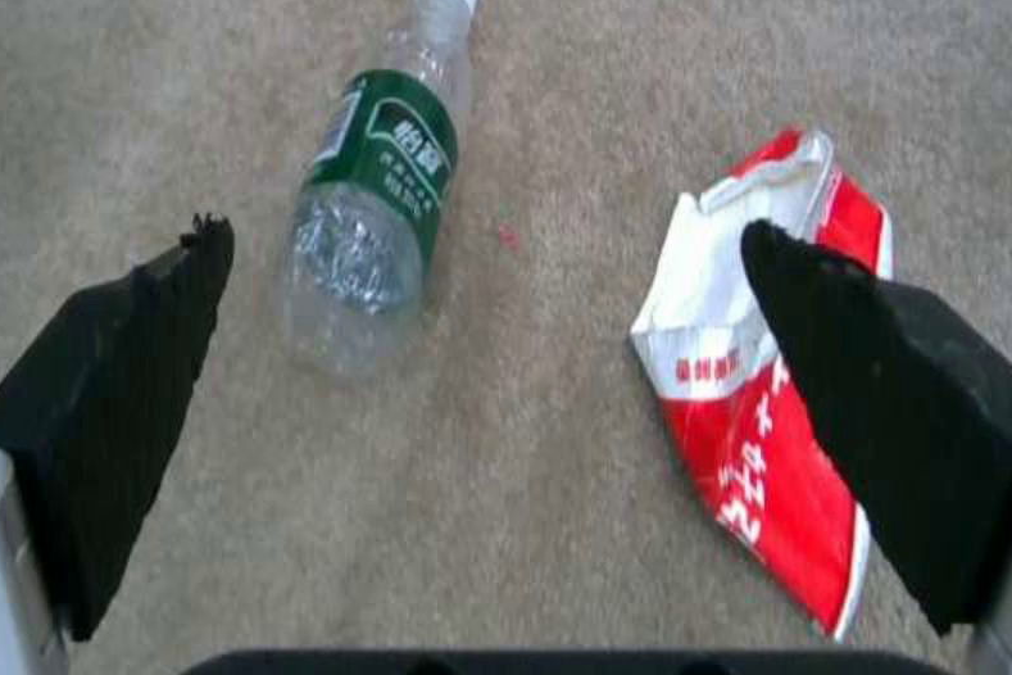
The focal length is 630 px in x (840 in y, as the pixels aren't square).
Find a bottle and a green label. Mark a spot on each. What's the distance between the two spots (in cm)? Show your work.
Bottle: pixel (358, 248), depth ≈ 22.2 cm
Green label: pixel (387, 143), depth ≈ 24.1 cm
Difference across the image ≈ 3.2 cm
Depth difference = 24.1 − 22.2 = 1.9 cm
Distance = √(difference across the image² + depth difference²) = √(3.2² + 1.9²) = 3.7 cm
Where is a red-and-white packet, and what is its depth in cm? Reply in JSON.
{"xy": [734, 408], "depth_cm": 23.1}
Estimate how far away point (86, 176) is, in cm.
30.8
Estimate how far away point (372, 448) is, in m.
0.256
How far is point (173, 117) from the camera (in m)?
0.325
